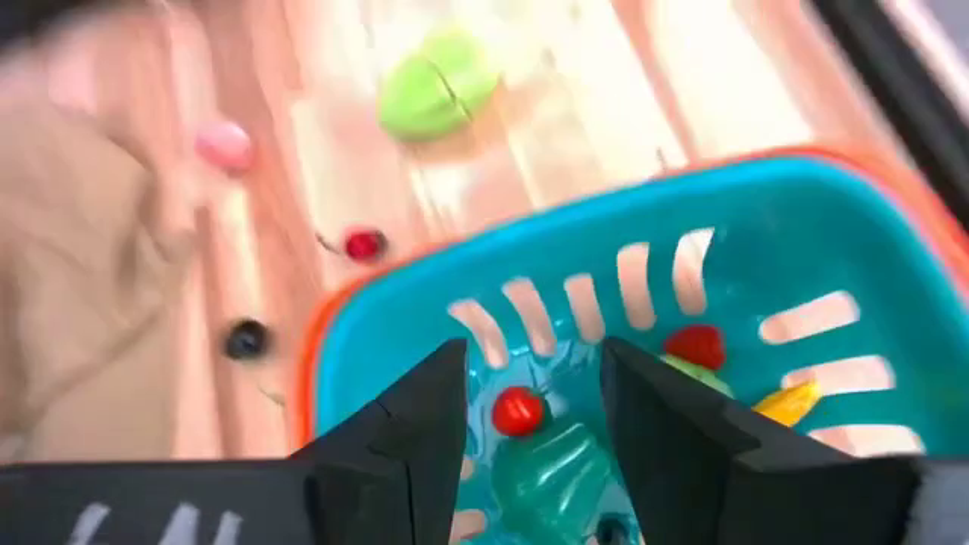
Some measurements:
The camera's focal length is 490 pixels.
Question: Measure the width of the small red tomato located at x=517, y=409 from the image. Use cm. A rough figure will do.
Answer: 3 centimetres

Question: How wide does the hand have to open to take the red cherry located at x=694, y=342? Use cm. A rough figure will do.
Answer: 2 centimetres

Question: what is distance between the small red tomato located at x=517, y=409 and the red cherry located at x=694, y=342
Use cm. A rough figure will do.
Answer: 9 centimetres

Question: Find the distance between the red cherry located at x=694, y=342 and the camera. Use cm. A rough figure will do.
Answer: 23 centimetres

